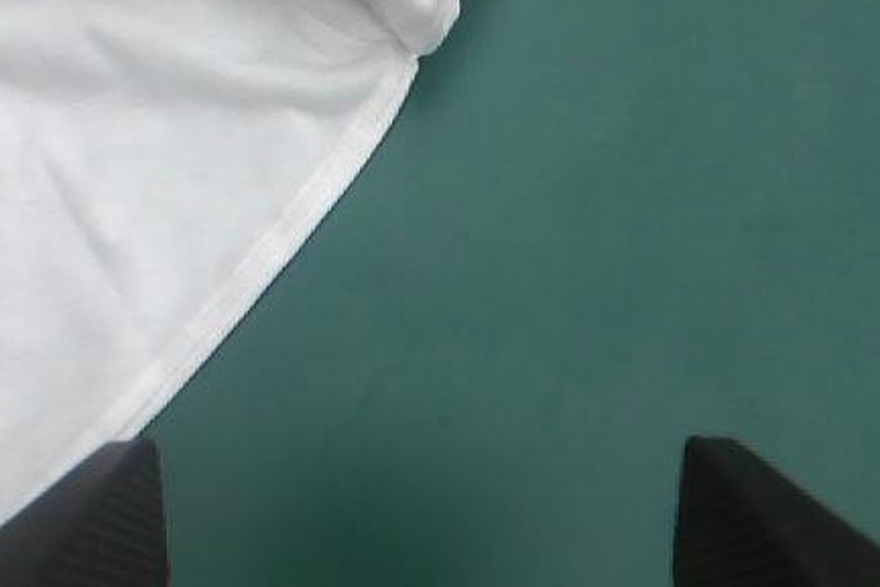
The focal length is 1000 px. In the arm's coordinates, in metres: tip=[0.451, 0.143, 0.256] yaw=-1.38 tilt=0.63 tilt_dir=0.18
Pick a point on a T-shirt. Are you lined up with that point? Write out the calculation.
T-shirt: at (82, 55)
Going straight down, the gripper lands at: (392, 517)
Gap right in the picture ≈ -0.098 m
Gap up in the picture ≈ 0.133 m
Picture right, in the arm's axes = (cos(yaw), sin(yaw)) = (cos(-1.38), sin(-1.38)) = (0.190, -0.982)
Picture up, in the arm's axes = (-sin(yaw), cos(yaw)) = (0.982, 0.190)
Move = gap right × picture right + gap up × picture up = -0.098 × (0.190, -0.982) + 0.133 × (0.982, 0.190) = (0.112, 0.122) m
Goal = tip + move = (0.451, 0.143) + (0.112, 0.122) = (0.563, 0.265) m
Distance to move = √(0.112² + 0.122²) = 0.166 m
Lined up (within 0.02 m)? 0.166 ≥ 0.02, so no
